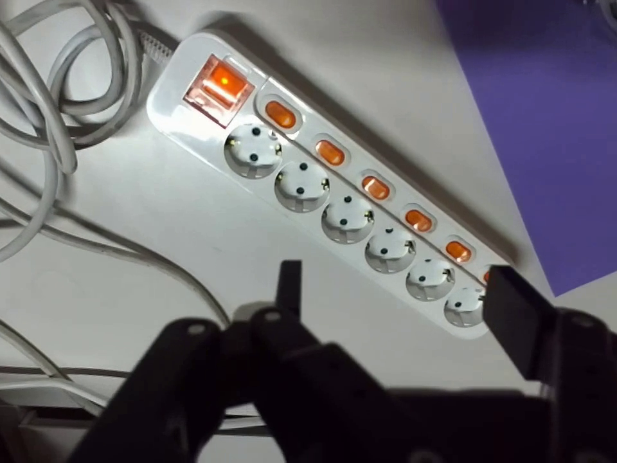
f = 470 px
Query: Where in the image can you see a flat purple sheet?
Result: <527, 160>
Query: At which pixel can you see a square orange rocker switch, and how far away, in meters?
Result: <224, 83>, 0.300 meters
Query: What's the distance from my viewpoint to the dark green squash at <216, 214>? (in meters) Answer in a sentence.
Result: This photo doesn't show any dark green squash.
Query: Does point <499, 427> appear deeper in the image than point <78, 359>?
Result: no
